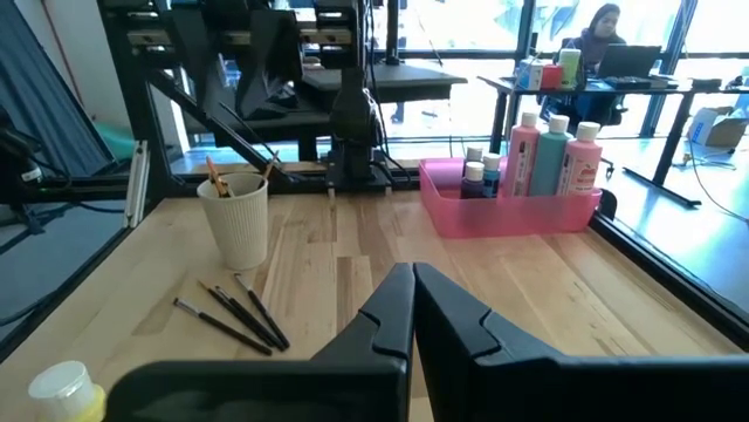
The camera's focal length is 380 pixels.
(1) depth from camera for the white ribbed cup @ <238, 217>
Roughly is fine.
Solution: It's roughly 45 cm from the lens.
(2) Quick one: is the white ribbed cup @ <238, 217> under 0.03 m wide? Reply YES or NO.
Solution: NO
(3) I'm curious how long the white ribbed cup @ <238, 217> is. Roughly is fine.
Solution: 13 cm.
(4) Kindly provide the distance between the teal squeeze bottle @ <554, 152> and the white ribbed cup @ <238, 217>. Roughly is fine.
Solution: Looks like 46 cm.
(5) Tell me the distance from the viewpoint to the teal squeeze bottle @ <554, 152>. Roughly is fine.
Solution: Roughly 58 cm from the viewpoint.
